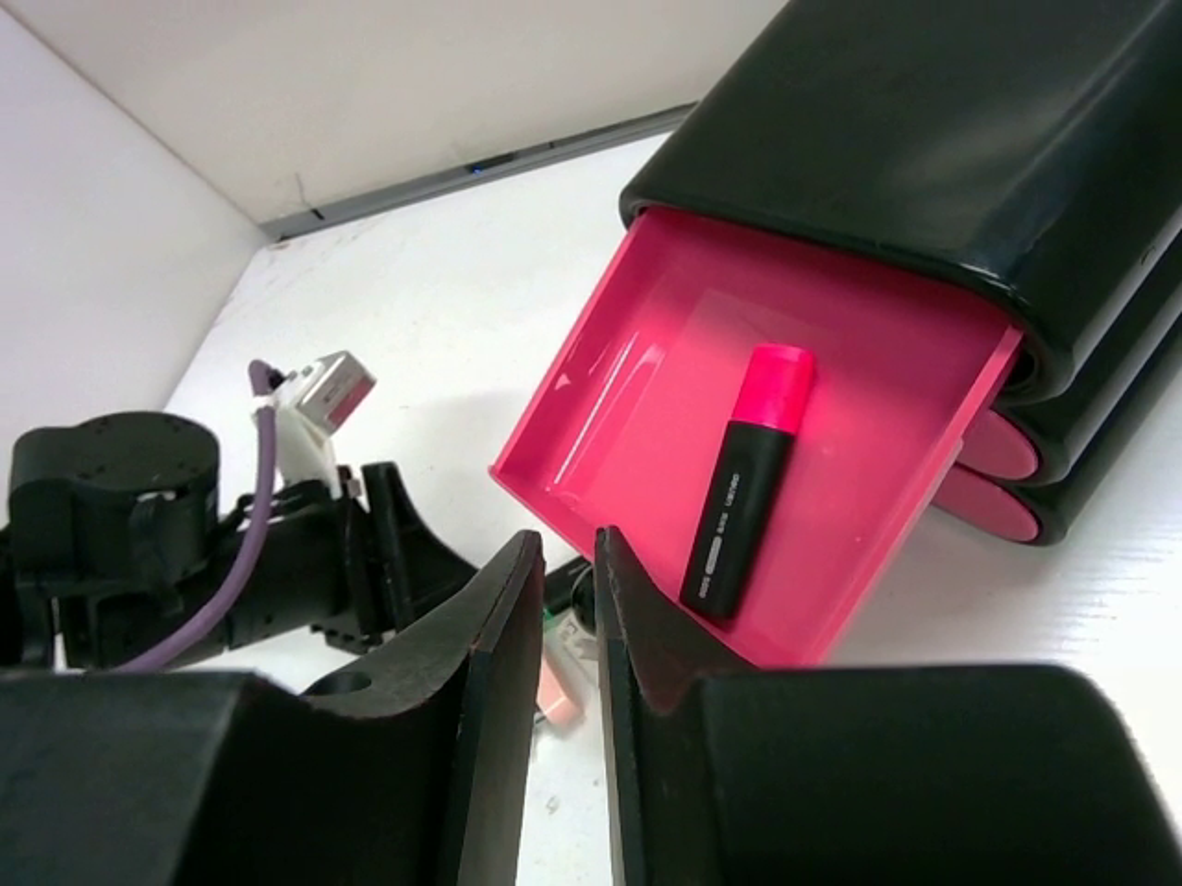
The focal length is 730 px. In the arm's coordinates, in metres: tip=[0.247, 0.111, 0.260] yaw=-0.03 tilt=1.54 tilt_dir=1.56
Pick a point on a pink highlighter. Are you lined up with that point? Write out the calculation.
Pink highlighter: pixel (778, 383)
Spot straight below the gripper: (839, 783)
Error right in the picture ≈ 0.032 m (as if seen from straight overhead; perspective puts the point's pixel left of the landing spot)
Error up in the picture ≈ 0.109 m
Picture right, in the arm's axes = (cos(yaw), sin(yaw)) = (cos(-0.03), sin(-0.03)) = (1.000, -0.030)
Picture up, in the arm's axes = (-sin(yaw), cos(yaw)) = (0.030, 1.000)
Move = error right × picture right + error up × picture up = 0.032 × (1.000, -0.030) + 0.109 × (0.030, 1.000) = (0.035, 0.108) m
Target = tip + move = (0.247, 0.111) + (0.035, 0.108) = (0.282, 0.219) m
Distance to move = √(0.035² + 0.108²) = 0.114 m
Lined up (within 0.02 m)? 0.114 ≥ 0.02, so no
